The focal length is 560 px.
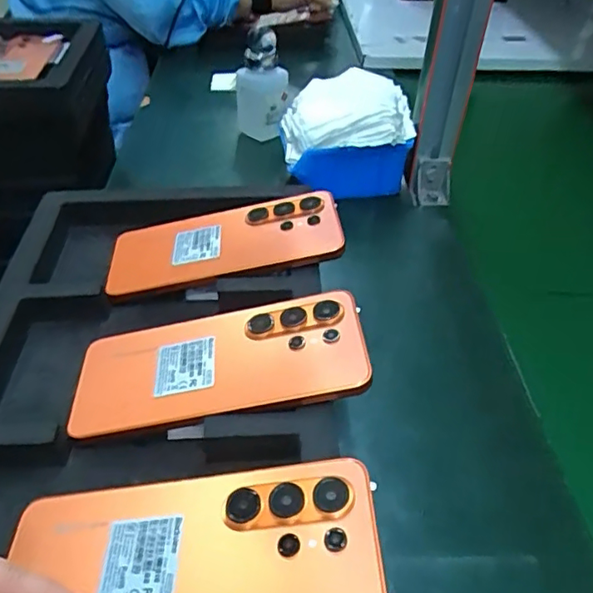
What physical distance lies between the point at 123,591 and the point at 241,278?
0.684ft

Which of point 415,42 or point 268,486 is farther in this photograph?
point 415,42

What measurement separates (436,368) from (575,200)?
1.042 metres

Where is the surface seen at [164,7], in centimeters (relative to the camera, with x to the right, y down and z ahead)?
(-23.7, -51.5, 102.4)

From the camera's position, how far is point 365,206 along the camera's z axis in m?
0.618

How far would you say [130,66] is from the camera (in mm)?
1186

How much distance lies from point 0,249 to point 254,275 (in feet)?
1.265

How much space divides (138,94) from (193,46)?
0.210m

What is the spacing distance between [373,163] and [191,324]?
0.333 m

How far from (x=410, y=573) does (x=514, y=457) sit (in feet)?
0.388

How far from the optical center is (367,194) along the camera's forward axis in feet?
2.105

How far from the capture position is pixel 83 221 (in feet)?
1.533

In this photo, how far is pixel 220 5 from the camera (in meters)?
1.015

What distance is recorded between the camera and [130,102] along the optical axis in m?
1.218

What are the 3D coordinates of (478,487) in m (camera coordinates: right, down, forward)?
(0.121, 0.127, 0.370)

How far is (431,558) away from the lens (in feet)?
1.083

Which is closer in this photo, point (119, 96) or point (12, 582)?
point (12, 582)

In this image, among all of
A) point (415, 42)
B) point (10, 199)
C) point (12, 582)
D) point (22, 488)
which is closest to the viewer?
point (12, 582)

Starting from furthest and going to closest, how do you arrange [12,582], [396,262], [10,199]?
[10,199]
[396,262]
[12,582]

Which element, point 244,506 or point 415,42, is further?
point 415,42

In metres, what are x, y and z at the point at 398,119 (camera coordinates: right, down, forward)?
(0.105, -0.182, 0.592)

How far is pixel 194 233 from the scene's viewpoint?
422 millimetres

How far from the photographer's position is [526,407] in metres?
0.423
